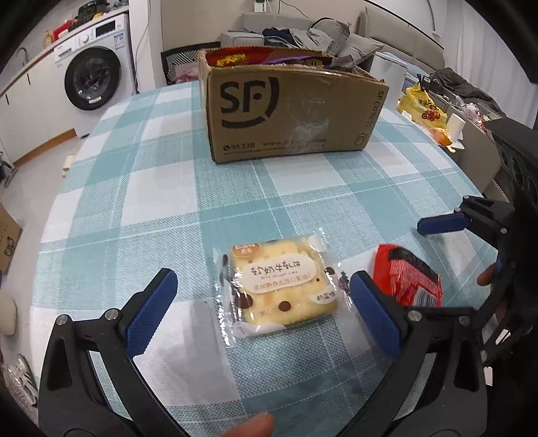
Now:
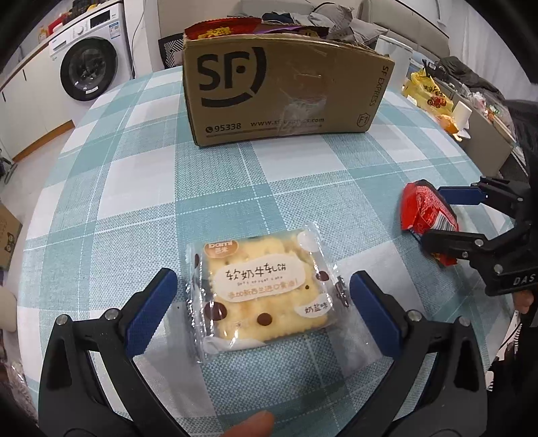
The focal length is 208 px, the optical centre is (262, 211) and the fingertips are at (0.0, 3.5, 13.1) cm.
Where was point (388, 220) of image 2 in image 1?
[383, 226]
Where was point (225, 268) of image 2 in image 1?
[250, 265]
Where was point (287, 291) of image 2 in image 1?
[302, 283]
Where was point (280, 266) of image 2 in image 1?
[295, 263]
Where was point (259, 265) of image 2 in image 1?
[278, 262]
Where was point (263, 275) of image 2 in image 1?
[282, 270]
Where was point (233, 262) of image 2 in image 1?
[256, 260]
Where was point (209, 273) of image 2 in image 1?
[237, 270]
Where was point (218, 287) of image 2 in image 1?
[245, 281]
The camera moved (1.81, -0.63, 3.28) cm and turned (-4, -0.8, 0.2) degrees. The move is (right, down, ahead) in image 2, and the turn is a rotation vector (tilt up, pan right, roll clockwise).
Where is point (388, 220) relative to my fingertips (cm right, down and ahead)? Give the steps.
In image 1: (383, 226)
Lens distortion: too large to triangulate
Estimated depth ≈ 19.5 cm
Right of the camera ≈ 13.7 cm
Down from the camera ≈ 1.0 cm
Offset = (right, down, depth) - fingertips = (13.7, 1.0, 19.5) - (0.0, 3.5, 13.1) = (13.7, -2.5, 6.4) cm
Between the fingers? no
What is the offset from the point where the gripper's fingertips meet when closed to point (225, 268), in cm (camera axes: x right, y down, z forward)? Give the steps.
In image 1: (250, 265)
Lens distortion: small
Corrected for the turn = (250, 265) rotated by (4, 0.8, -0.2) degrees = (253, 250)
Disparity in x = 253 - 225 = 28 px
Pixels from centre = 253 - 262 = -9 px
Depth = (focal length * move right - pixels from centre * move ahead) / disparity = (208 * 1.81 - (-9) * 3.28) / 28 = (376.48 - (-29.52)) / 28 = 406 / 28 = 14.5 cm
Right of the camera ≈ -2.7 cm
Down from the camera ≈ 4.1 cm
Offset = (right, down, depth) - fingertips = (-2.7, 4.1, 14.5) - (0.0, 3.5, 13.1) = (-2.7, 0.6, 1.4) cm
Between the fingers? maybe
